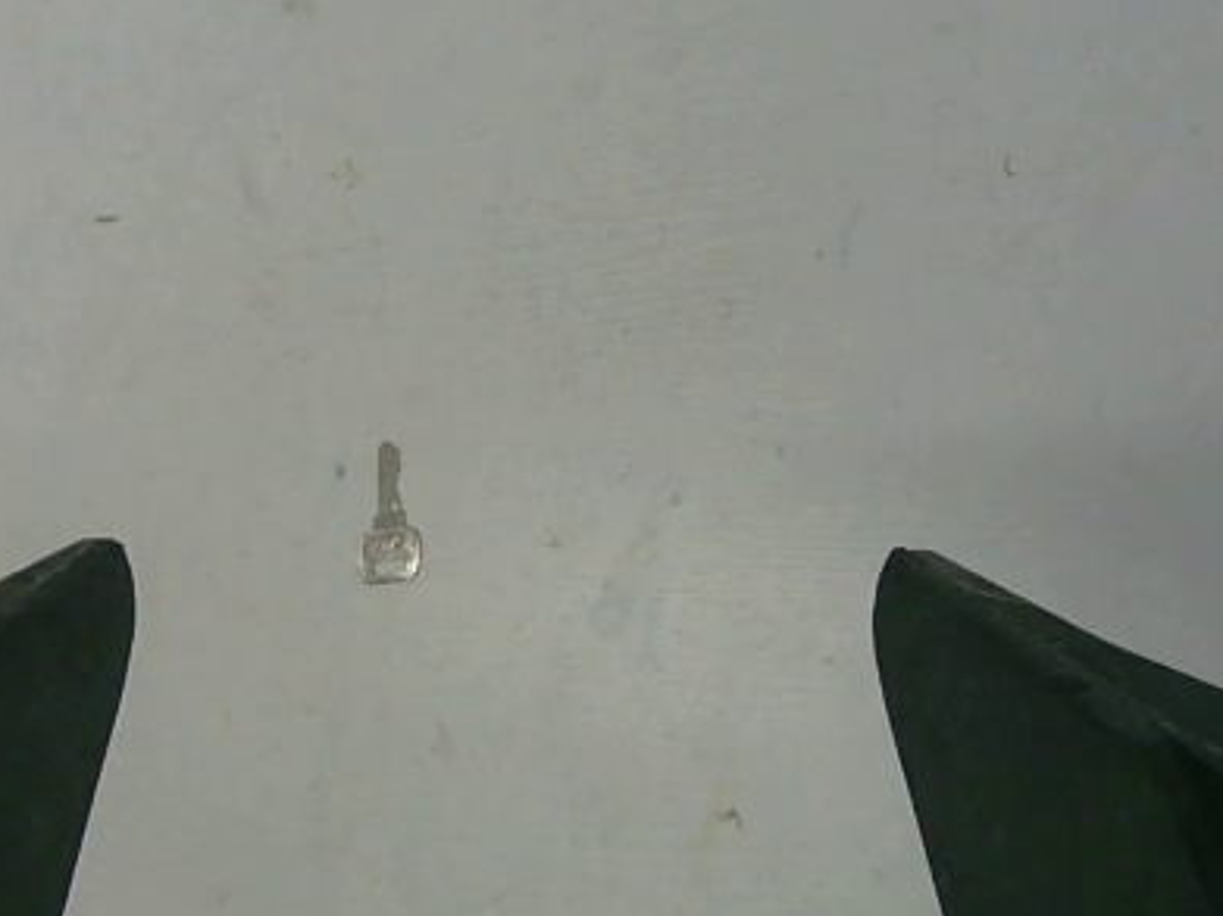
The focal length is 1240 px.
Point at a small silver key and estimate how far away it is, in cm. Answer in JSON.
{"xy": [389, 548], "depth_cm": 44.6}
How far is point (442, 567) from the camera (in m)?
0.435
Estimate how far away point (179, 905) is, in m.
0.438
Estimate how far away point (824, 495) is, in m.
0.388
